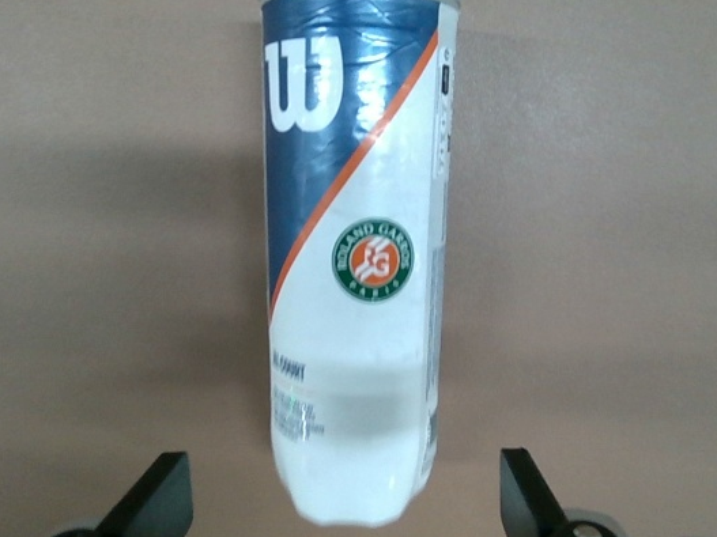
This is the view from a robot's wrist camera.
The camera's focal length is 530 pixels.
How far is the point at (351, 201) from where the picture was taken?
Somewhere near 18.3 cm.
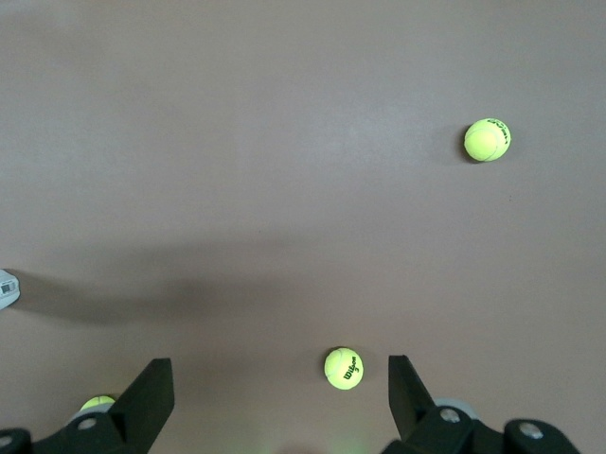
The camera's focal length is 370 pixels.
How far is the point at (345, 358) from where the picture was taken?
Somewhere near 63.0 cm.
